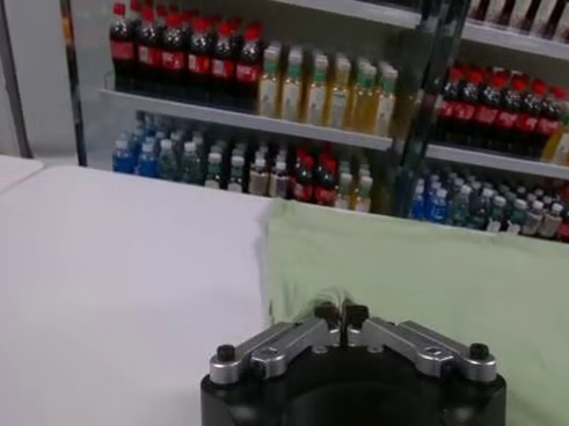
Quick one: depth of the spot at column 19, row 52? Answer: 1772 millimeters
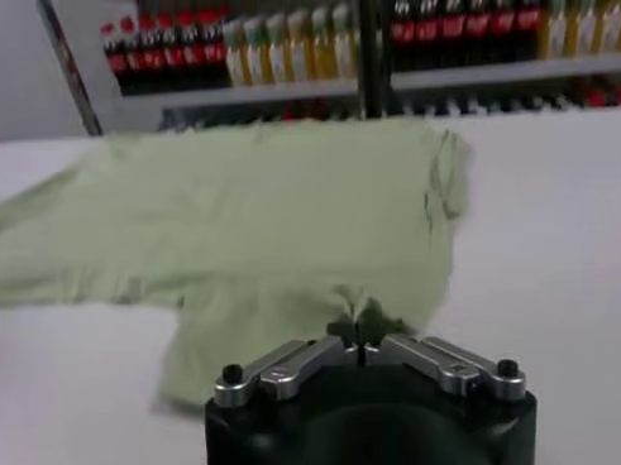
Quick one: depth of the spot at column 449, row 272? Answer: 340 millimeters
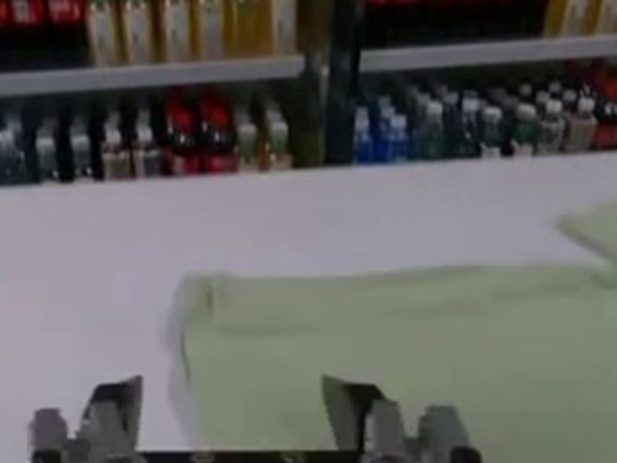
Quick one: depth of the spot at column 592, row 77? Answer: 1686 millimeters
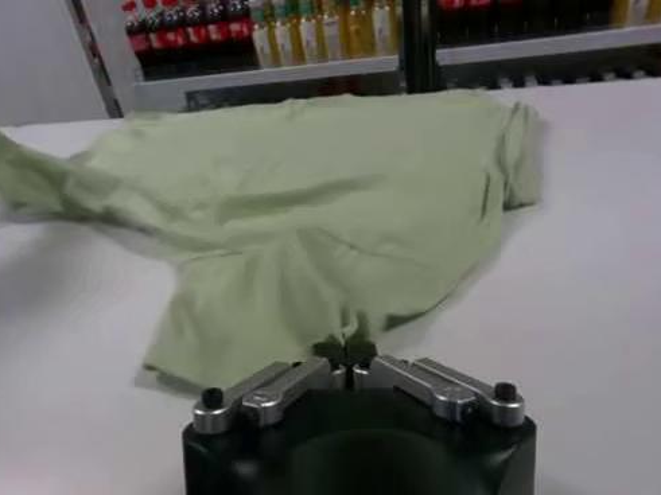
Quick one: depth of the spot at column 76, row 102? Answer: 2393 millimeters
